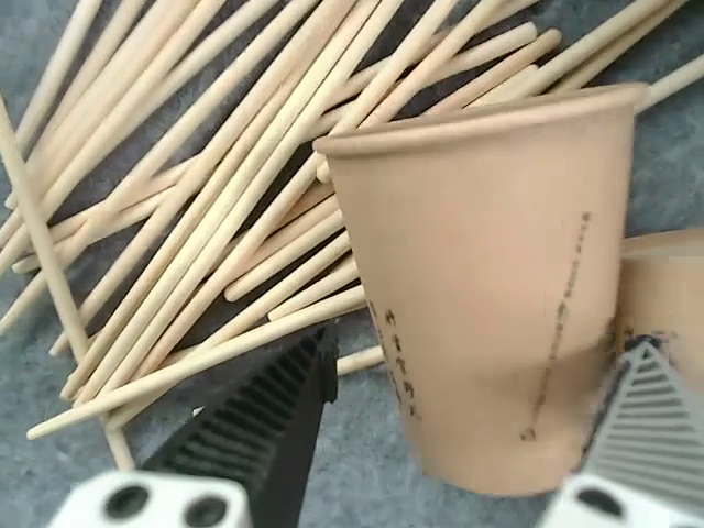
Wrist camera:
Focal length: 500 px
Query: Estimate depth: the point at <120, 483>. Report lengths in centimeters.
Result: Approximately 7.5 cm
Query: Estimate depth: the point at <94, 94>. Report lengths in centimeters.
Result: Approximately 15.7 cm
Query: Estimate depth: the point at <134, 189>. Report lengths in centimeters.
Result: Approximately 16.1 cm
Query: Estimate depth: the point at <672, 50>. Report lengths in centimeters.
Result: Approximately 15.4 cm
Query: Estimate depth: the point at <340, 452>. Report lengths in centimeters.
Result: Approximately 17.9 cm
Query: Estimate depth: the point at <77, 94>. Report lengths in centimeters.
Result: Approximately 15.7 cm
